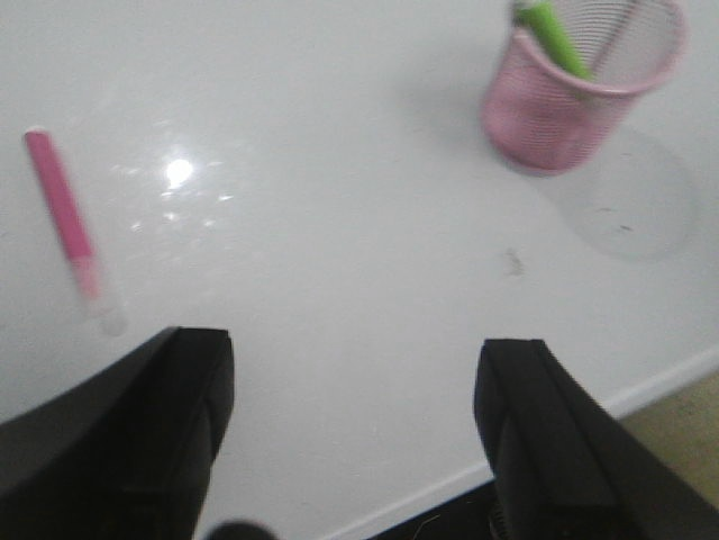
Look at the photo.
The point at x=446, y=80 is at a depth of 385 millimetres.
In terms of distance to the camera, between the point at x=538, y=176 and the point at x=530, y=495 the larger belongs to the point at x=538, y=176.
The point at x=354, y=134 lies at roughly 370 millimetres from the camera.
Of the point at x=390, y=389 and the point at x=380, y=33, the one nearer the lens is the point at x=390, y=389.
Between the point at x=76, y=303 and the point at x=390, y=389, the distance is 193 millimetres.
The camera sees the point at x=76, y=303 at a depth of 331 millimetres.
